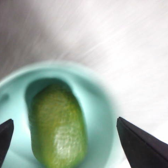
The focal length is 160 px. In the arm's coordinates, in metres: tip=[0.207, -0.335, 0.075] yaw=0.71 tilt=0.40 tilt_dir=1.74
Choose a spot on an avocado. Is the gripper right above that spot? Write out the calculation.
Avocado: at (58, 127)
Spot straight below the gripper: (62, 116)
Error right in the picture ~ -0.003 m
Error up in the picture ~ -0.010 m
Picture right, in the arm's axes = (cos(yaw), sin(yaw)) = (cos(0.71), sin(0.71)) = (0.758, 0.652)
Picture up, in the arm's axes = (-sin(yaw), cos(yaw)) = (-0.652, 0.758)
Move = error right * picture right + error up * picture up = -0.003 * (0.758, 0.652) + (-0.010) * (-0.652, 0.758) = (0.004, -0.010) m
Target = tip + move = (0.207, -0.335) + (0.004, -0.010) = (0.211, -0.345) m
Length of the move = sqrt(0.004**2 + (-0.010)**2) = 0.011 m
Lined up (within 0.02 m)? 0.011 < 0.02, so yes
